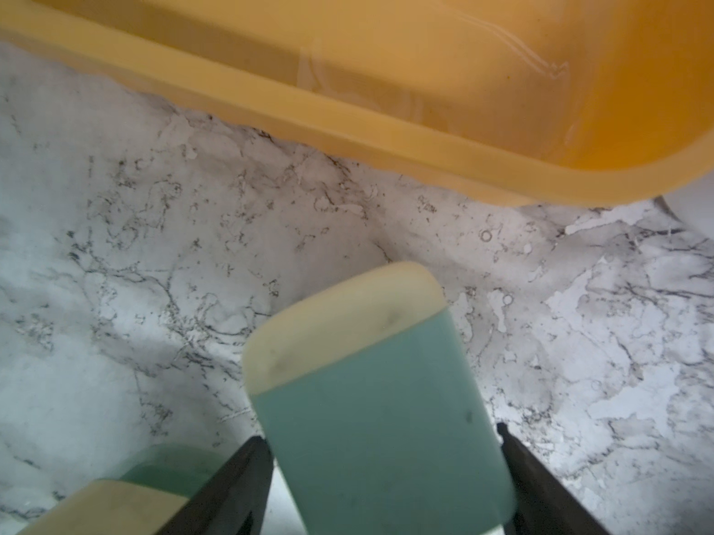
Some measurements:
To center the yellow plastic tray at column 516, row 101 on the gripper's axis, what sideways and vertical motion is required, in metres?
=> right by 0.066, then up by 0.093
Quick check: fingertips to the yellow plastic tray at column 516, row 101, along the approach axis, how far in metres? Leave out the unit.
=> 0.100
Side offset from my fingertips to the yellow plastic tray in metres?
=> right by 0.066
